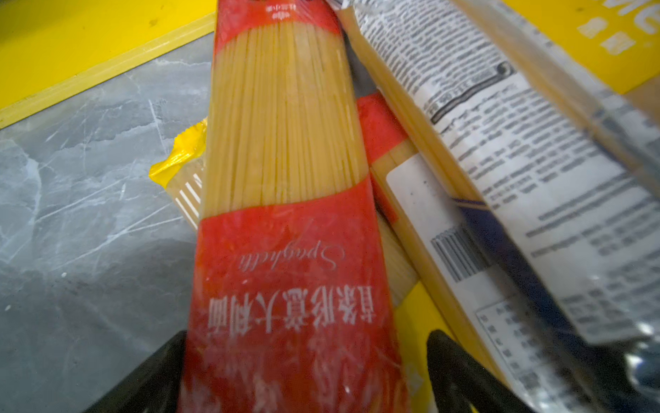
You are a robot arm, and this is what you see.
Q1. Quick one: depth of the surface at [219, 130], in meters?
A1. 0.109

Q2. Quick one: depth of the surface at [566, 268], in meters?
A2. 0.079

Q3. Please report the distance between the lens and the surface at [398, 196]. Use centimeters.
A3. 11.9

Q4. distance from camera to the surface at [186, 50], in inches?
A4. 7.4

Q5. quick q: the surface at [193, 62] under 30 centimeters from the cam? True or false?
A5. True.

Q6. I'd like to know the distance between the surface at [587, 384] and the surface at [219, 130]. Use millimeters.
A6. 158

